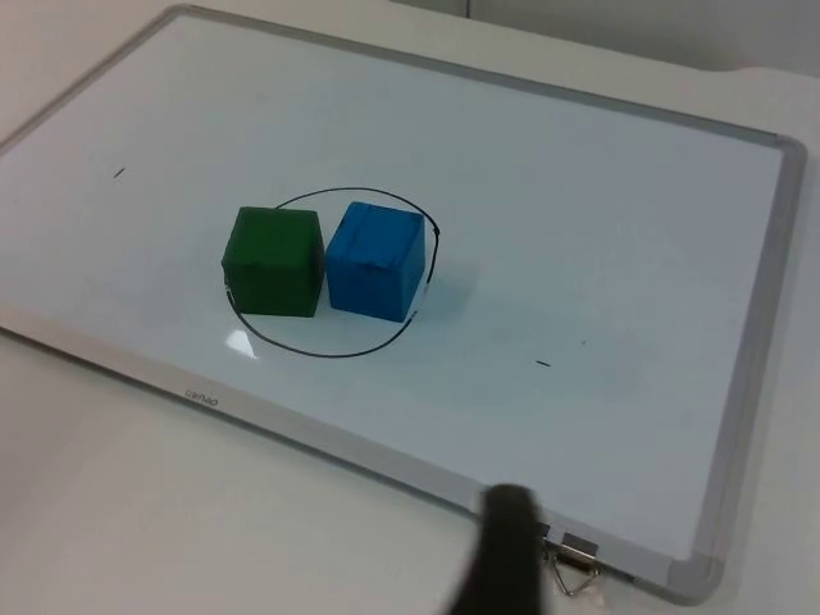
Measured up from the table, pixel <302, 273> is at 0.047 metres.
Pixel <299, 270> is 0.050 metres above the table.
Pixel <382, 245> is 0.058 metres above the table.
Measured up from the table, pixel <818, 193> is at 0.000 metres.
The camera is 0.382 metres above the table.
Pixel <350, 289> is 0.031 metres above the table.
